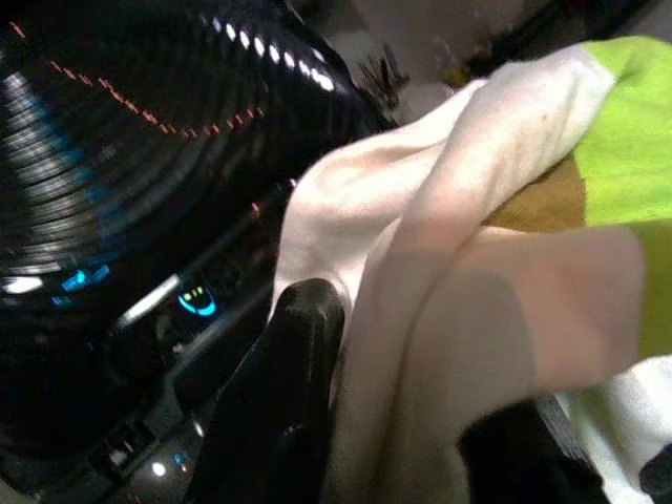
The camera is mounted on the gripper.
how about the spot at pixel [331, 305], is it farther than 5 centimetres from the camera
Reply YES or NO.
YES

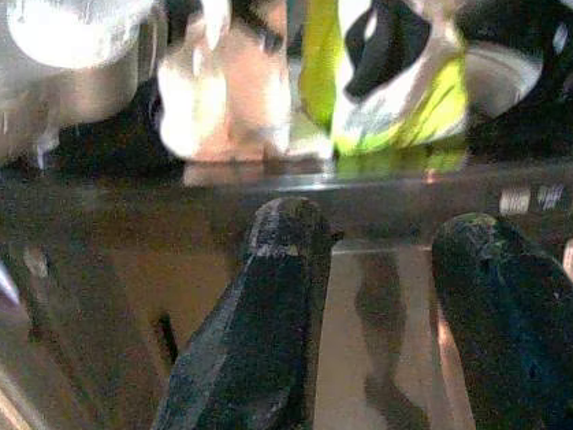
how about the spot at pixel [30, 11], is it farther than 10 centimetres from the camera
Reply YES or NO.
YES

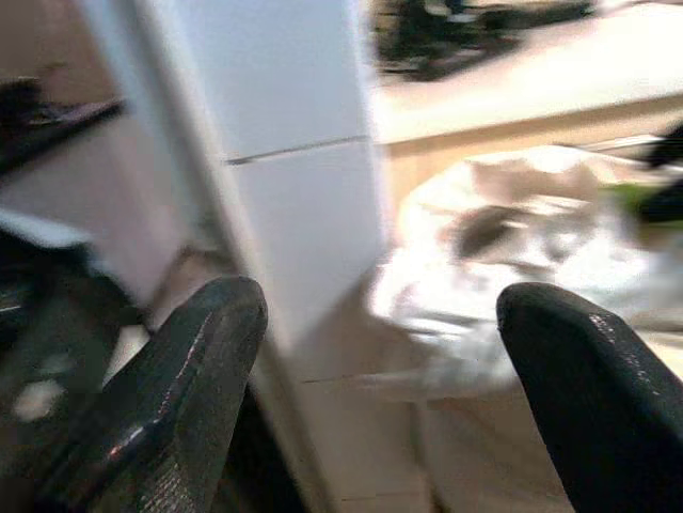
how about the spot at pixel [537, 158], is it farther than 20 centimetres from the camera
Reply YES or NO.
YES

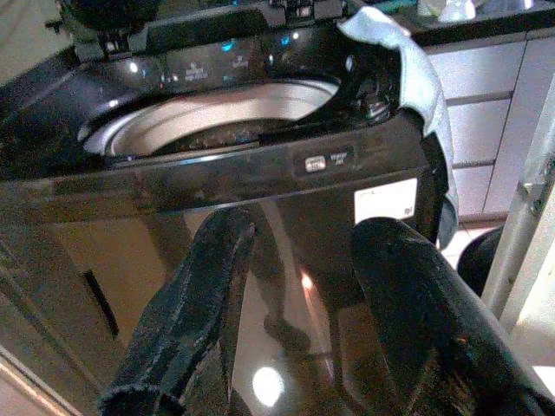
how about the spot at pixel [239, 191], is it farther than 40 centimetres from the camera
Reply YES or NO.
NO

